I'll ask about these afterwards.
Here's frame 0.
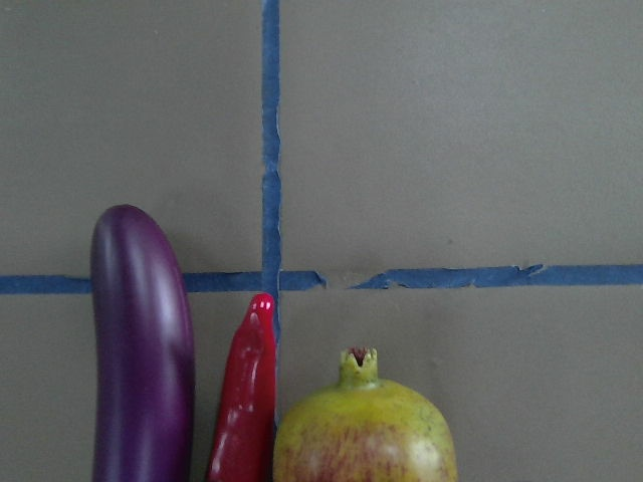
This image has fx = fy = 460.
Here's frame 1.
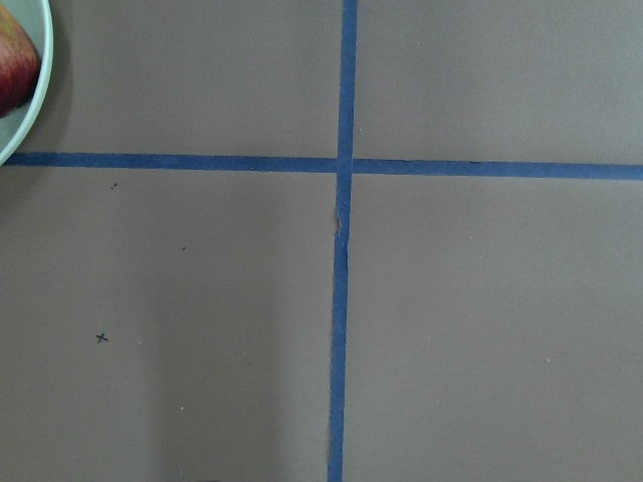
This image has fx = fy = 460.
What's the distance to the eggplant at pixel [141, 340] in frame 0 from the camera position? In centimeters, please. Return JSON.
{"estimate_cm": 20.6}
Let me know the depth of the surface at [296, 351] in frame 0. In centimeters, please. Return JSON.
{"estimate_cm": 24.2}
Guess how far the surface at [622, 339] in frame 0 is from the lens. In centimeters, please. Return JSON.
{"estimate_cm": 23.1}
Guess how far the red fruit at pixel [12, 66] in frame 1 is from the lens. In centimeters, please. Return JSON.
{"estimate_cm": 29.8}
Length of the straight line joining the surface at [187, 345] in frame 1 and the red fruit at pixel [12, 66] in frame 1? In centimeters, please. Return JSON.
{"estimate_cm": 21.7}
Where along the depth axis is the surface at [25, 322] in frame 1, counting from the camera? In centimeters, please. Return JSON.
{"estimate_cm": 33.2}
